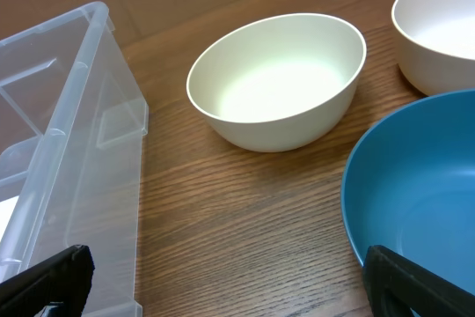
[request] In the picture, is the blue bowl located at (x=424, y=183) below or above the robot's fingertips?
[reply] Above.
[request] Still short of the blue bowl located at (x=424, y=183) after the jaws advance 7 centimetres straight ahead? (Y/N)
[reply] Y.
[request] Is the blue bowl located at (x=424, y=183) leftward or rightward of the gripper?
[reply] Right.
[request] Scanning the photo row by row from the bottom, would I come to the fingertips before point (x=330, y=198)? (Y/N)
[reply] Y.
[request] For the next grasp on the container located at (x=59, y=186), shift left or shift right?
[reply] Left.
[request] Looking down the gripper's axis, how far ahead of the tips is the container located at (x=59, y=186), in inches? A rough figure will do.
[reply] 3 inches.
